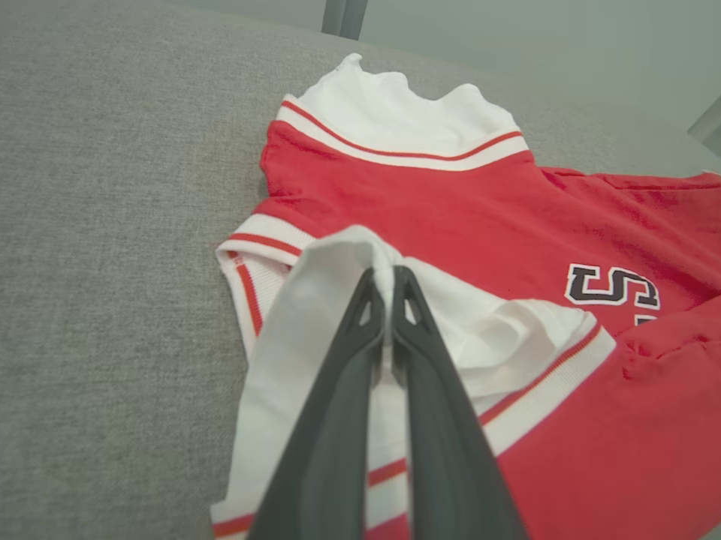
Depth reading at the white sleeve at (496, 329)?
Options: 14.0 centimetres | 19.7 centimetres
14.0 centimetres
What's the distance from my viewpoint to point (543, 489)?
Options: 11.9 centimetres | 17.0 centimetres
11.9 centimetres
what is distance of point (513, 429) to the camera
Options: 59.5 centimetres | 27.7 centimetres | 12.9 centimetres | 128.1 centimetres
12.9 centimetres
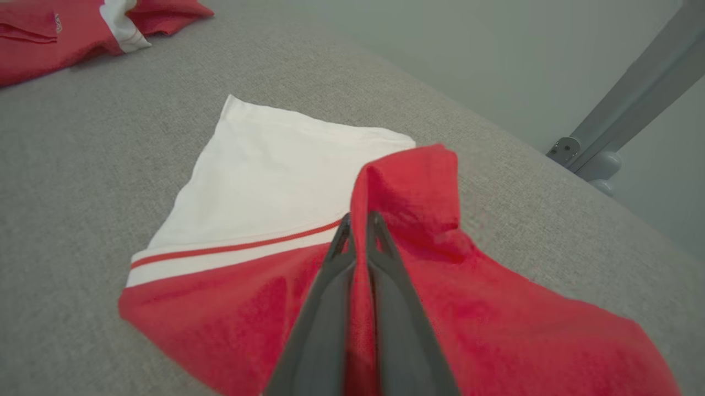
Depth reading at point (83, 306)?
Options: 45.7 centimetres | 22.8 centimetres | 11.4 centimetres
11.4 centimetres
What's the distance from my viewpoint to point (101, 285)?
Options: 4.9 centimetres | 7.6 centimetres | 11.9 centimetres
11.9 centimetres
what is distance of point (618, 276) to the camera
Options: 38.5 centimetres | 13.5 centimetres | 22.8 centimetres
13.5 centimetres
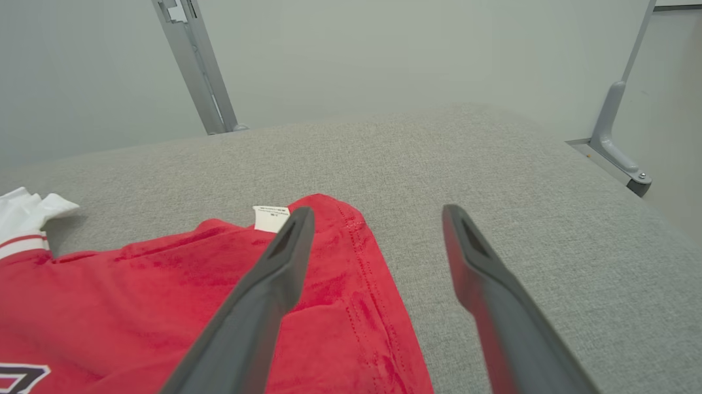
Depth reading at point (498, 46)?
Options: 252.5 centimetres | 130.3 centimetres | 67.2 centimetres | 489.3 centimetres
67.2 centimetres
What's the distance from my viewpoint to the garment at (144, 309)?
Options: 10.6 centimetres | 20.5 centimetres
20.5 centimetres
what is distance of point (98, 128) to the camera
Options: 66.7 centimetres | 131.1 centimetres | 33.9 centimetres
66.7 centimetres
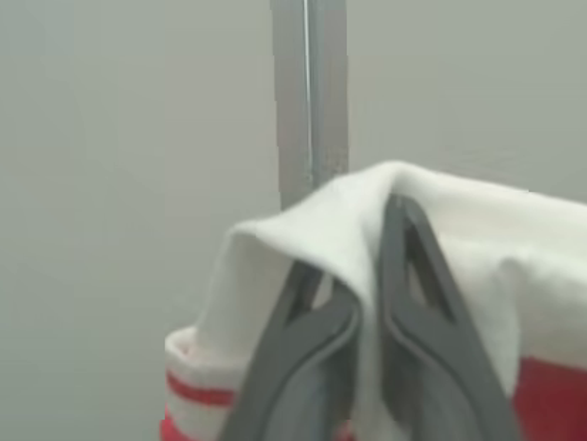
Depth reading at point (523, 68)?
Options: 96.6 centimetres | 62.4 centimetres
62.4 centimetres
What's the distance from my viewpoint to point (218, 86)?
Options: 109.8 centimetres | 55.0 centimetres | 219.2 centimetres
55.0 centimetres
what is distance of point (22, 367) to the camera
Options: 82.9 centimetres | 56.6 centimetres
56.6 centimetres
